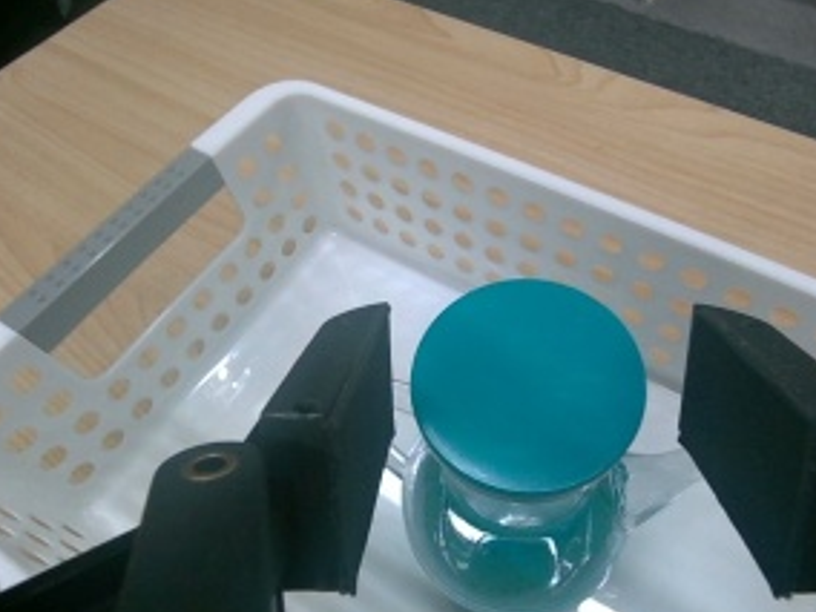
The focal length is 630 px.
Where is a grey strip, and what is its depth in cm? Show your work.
Position in the image: (107, 260)
Opposite edges: (23, 335), (208, 158)
Span in pixels = √((208 - 23)² + (335 - 158)²) = 256 px
Real span ≈ 7.8 cm
Depth = focal length · real span / span in pixels = 630 · 7.8 / 256 = 19.2 cm
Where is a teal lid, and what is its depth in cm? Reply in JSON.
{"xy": [530, 389], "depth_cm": 8.9}
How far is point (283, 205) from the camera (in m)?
0.25
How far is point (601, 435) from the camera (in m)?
0.09
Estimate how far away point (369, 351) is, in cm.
8.6
